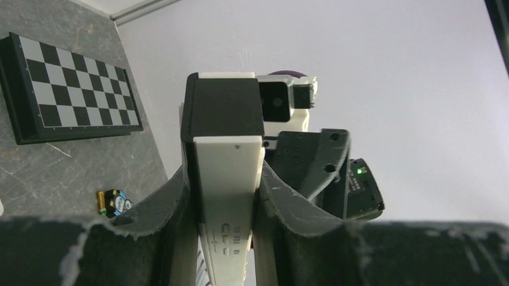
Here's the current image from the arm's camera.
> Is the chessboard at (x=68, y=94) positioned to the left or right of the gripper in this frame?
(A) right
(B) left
B
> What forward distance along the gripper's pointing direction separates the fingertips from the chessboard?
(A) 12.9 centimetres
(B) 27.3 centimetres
B
